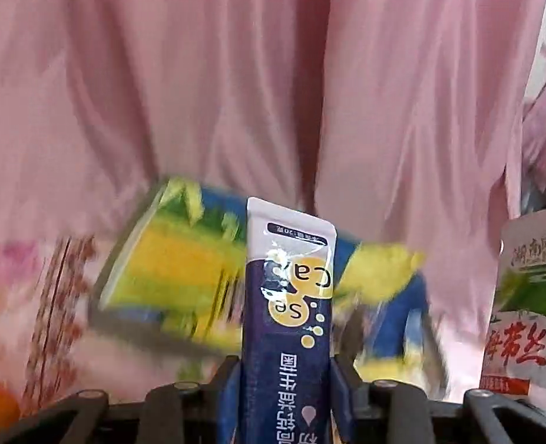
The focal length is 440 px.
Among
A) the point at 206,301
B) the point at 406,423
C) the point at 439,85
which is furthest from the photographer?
the point at 439,85

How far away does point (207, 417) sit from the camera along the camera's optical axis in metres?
0.090

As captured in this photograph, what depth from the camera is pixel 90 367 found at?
1.066 feet

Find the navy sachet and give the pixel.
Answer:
[287, 347]

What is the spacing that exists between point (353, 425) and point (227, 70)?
0.481 m

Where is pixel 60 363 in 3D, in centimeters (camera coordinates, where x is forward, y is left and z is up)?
(31.5, 17.6, -11.3)

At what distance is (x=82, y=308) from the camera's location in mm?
367

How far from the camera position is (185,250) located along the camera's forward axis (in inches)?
19.01

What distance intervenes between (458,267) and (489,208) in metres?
0.113

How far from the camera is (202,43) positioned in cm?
46.9

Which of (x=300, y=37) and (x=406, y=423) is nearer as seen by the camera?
(x=406, y=423)

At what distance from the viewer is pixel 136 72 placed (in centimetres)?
44.0

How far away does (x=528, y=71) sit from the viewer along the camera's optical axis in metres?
0.515

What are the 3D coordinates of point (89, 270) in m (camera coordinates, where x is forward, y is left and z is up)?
(0.403, 0.181, -0.046)

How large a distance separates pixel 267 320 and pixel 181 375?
0.804ft

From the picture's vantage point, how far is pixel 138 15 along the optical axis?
1.312ft

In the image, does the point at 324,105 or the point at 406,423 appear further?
the point at 324,105

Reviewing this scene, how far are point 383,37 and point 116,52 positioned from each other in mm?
303
